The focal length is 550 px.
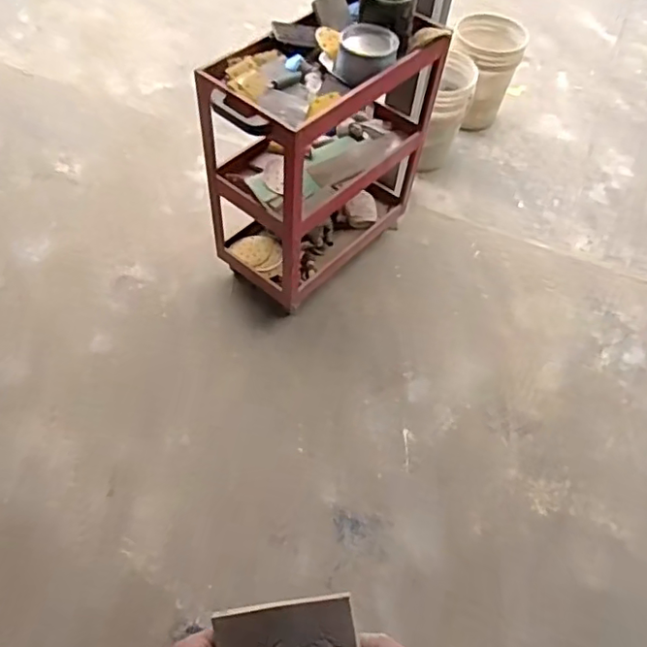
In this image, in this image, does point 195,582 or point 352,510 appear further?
point 352,510

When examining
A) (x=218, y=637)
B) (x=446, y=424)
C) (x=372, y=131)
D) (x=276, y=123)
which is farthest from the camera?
(x=372, y=131)

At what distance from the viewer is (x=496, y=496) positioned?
157.9 centimetres

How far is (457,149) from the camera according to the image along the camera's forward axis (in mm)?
2461

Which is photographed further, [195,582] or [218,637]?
[195,582]

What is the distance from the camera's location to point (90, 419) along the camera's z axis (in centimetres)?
161.1

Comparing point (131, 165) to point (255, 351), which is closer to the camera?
point (255, 351)

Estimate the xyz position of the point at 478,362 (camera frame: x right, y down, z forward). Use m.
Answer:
(0.507, 0.131, 1.830)

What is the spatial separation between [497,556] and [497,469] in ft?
0.842

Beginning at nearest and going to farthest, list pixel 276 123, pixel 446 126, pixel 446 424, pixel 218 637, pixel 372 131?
pixel 218 637, pixel 276 123, pixel 446 424, pixel 372 131, pixel 446 126

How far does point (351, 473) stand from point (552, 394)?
697 mm

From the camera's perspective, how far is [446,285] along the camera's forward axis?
2.057 meters

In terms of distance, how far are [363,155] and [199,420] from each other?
3.233 ft

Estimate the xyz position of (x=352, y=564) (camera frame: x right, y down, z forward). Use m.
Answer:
(0.078, 0.641, 1.422)

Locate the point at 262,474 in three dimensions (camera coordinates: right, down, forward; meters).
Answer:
(-0.175, 0.433, 1.543)

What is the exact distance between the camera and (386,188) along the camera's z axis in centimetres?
208.8

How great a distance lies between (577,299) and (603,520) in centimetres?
79.4

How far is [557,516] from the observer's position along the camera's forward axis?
1.511m

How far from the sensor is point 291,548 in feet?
4.711

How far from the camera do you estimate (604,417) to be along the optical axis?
1765mm

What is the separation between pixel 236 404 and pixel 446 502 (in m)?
0.681

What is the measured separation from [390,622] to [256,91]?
4.395ft

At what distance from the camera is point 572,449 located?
1734mm
